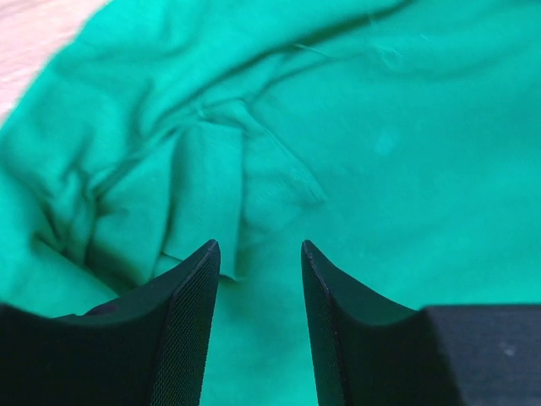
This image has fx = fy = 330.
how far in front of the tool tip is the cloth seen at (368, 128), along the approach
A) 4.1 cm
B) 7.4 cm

B)

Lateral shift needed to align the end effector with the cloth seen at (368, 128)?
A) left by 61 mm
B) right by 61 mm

B)

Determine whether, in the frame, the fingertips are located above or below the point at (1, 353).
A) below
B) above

B)

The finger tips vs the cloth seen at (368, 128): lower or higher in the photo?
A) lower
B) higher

A)

